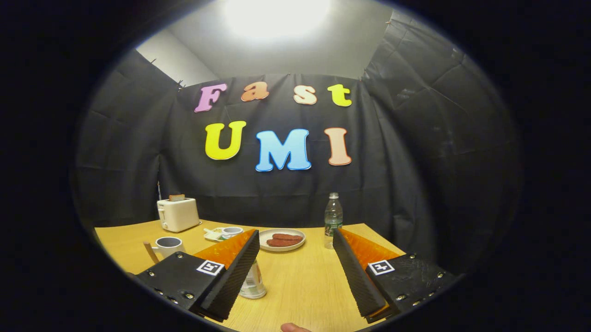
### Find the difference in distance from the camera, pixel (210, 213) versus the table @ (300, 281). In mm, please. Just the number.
557

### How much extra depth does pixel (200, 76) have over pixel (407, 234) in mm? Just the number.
476

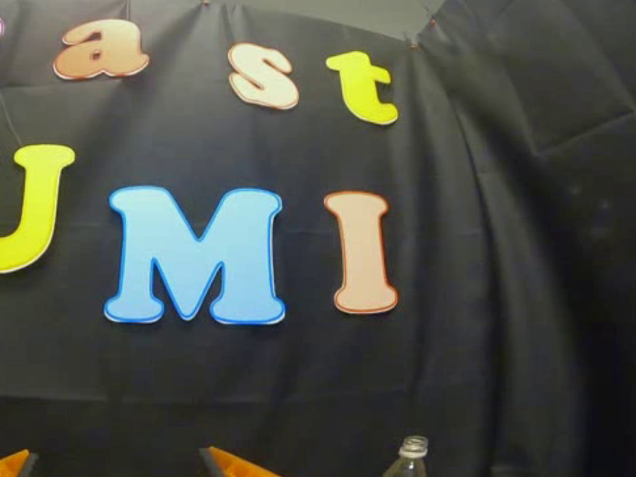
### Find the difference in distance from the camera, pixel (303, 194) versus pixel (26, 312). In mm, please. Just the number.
265

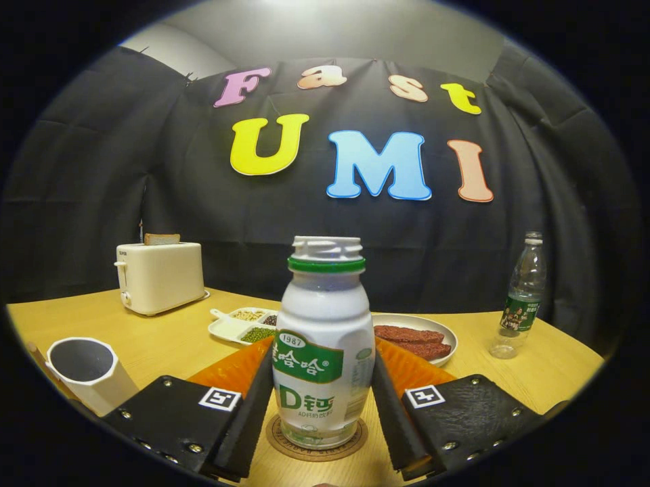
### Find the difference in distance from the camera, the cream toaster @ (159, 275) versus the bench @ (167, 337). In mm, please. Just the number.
110

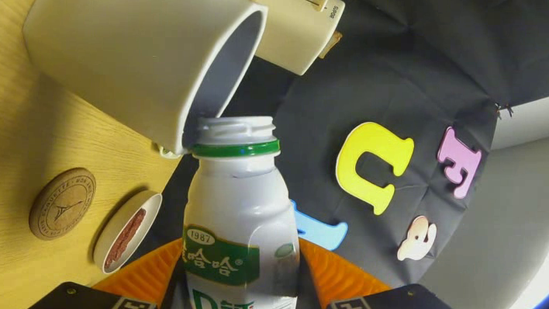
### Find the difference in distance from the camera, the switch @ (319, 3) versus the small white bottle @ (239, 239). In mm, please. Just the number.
272

